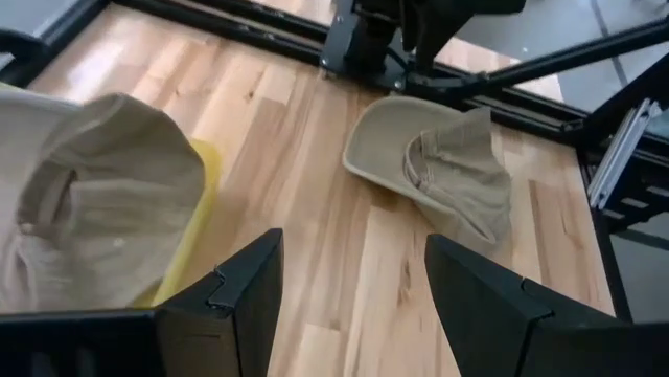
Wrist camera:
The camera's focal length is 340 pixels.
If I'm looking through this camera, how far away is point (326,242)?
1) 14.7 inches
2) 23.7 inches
1) 14.7 inches
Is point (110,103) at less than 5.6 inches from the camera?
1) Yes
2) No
2) No
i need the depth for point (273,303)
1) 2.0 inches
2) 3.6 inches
2) 3.6 inches
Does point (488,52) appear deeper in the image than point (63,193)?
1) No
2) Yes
2) Yes
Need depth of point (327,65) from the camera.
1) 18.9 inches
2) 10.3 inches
1) 18.9 inches
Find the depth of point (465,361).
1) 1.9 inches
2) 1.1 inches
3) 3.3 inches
3) 3.3 inches
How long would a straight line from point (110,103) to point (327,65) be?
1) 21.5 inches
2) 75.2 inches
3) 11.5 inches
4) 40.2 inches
3) 11.5 inches
